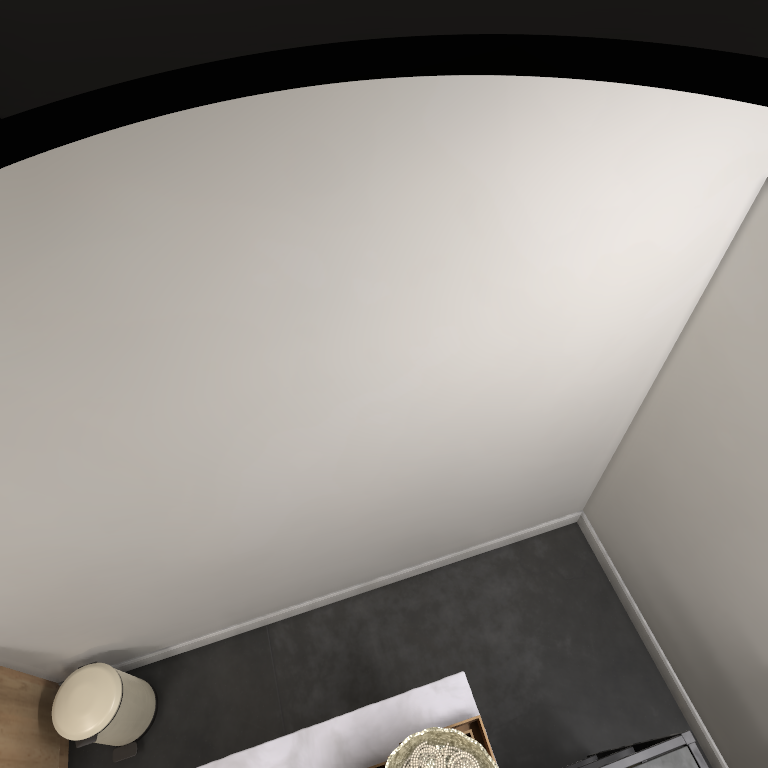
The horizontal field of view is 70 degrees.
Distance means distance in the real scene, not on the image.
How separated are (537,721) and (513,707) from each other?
0.101 m

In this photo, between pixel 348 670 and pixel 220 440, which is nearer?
pixel 220 440

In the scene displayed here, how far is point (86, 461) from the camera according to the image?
1260mm

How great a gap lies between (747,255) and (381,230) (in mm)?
922

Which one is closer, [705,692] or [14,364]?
[14,364]

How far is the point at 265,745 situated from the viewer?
5.145 feet

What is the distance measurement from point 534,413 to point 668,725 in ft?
4.853

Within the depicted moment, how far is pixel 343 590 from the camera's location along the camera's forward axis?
2.461m

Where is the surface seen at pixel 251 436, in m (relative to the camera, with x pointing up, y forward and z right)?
(-0.131, 1.376, -0.330)

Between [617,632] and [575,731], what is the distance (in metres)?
0.441

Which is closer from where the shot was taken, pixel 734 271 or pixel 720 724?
pixel 734 271

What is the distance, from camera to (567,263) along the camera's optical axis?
1229 millimetres

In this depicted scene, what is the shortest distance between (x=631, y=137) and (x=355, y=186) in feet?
1.724

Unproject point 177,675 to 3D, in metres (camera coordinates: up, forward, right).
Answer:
(-1.260, 2.385, -0.893)

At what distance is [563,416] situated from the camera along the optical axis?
5.917 feet

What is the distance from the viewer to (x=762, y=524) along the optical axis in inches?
59.31

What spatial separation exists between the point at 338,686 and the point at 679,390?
1.782 m

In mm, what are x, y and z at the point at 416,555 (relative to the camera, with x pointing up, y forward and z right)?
(-750, 2414, 142)

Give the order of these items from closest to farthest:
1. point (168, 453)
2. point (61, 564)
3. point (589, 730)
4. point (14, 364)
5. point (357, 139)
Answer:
point (357, 139) → point (14, 364) → point (168, 453) → point (61, 564) → point (589, 730)

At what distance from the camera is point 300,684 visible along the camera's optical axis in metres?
2.336

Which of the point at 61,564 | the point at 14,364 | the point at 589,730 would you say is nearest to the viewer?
the point at 14,364

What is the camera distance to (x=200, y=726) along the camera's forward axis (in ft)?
7.435

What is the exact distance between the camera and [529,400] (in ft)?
5.429
